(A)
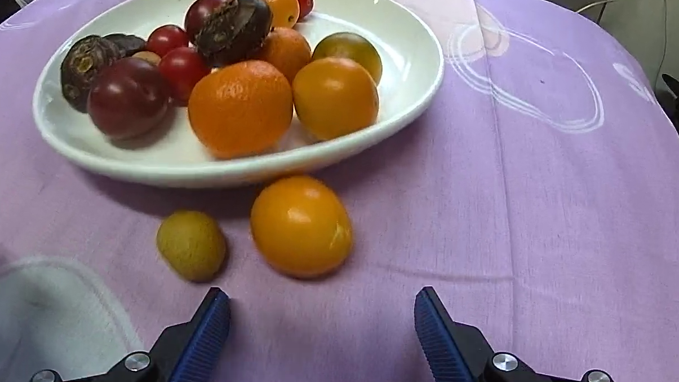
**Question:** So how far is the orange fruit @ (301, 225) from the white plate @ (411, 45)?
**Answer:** 15.9 cm.

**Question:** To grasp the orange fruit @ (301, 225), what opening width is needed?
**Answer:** 3.4 cm.

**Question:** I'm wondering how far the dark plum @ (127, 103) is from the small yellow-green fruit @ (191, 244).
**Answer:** 7.3 cm.

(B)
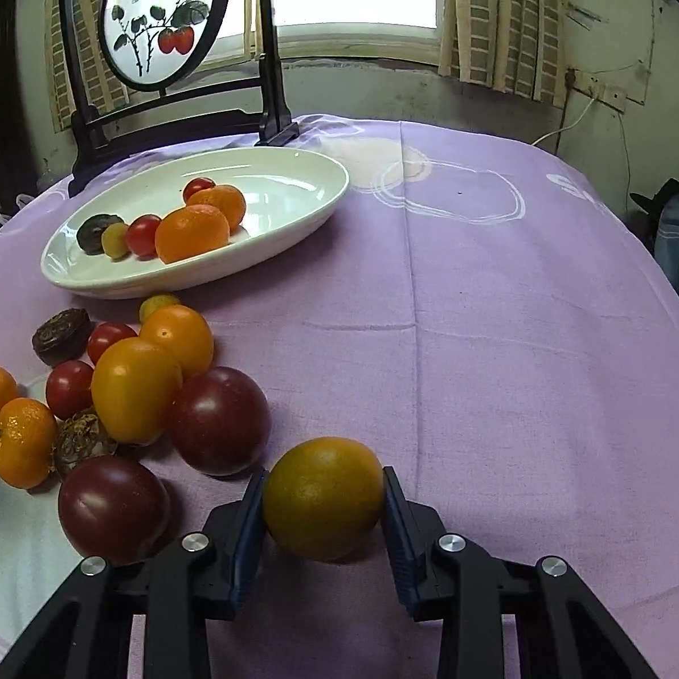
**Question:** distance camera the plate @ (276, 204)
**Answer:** 25.8 cm.

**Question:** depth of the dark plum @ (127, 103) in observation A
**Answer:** 13.3 cm.

